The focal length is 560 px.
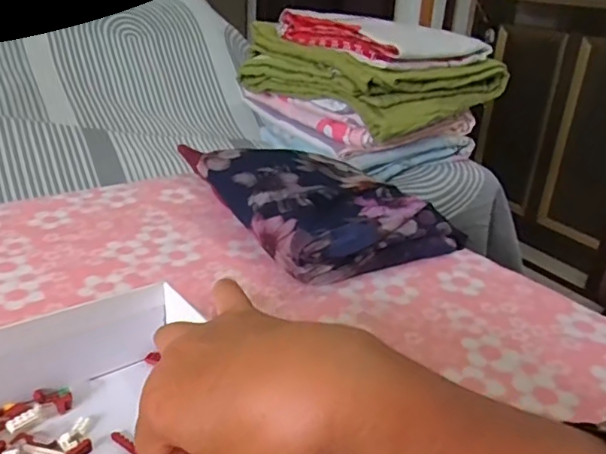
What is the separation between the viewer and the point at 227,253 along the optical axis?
567 millimetres

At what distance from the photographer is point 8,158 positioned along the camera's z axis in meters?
1.090

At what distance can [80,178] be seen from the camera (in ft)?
3.698

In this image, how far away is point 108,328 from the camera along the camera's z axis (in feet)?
1.292

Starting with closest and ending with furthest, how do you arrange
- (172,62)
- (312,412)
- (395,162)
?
(312,412) < (395,162) < (172,62)

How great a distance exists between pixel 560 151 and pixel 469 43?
1.103 metres

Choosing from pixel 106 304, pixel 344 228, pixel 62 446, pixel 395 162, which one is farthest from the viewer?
pixel 395 162

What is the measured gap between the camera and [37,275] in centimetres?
51.1

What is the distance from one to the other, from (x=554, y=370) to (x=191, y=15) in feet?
4.728

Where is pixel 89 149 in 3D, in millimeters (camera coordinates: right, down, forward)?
(-443, -160, 1158)

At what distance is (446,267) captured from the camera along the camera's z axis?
0.568m

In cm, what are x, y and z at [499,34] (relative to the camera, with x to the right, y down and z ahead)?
(79.4, -77.9, 224.9)

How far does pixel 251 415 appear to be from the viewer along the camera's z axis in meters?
0.217

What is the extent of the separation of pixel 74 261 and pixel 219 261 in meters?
0.138

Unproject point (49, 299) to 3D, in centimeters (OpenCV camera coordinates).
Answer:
(-21.8, 6.2, 47.8)

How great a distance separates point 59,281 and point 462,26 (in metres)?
2.208

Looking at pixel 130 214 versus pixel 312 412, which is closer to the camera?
pixel 312 412

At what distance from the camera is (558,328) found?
475 mm

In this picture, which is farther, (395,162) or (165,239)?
(395,162)

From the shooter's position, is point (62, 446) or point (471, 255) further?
point (471, 255)

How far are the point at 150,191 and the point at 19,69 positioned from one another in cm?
73.6

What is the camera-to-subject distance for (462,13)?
229.5 cm

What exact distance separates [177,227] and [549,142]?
6.222ft
